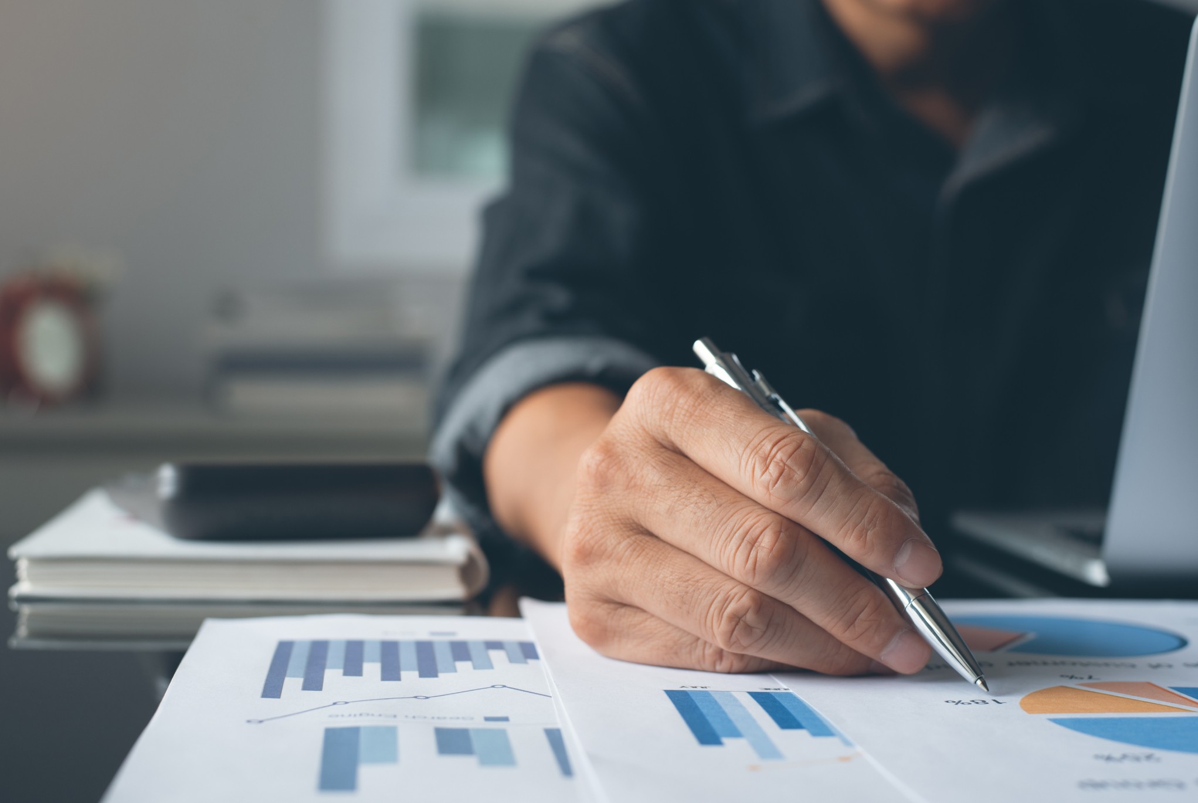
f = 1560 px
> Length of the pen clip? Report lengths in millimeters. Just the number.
47
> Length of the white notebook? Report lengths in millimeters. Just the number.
168
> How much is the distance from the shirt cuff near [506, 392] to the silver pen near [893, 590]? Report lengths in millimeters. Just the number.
265
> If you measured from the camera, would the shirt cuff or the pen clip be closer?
pen clip
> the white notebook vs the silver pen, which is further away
white notebook
